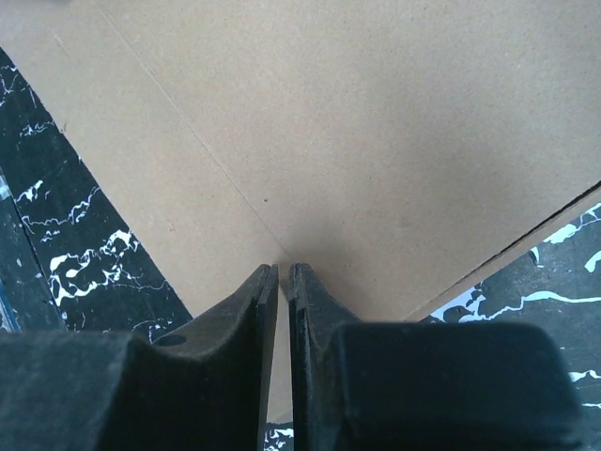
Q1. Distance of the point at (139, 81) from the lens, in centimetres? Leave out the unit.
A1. 17.2

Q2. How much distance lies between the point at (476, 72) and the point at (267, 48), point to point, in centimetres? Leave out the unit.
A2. 8.1

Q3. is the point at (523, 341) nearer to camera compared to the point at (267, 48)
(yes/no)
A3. Yes

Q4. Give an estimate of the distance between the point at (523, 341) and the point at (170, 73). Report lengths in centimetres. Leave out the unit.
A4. 17.2

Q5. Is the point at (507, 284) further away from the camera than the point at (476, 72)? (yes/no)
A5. Yes

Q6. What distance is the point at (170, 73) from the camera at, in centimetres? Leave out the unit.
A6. 16.5

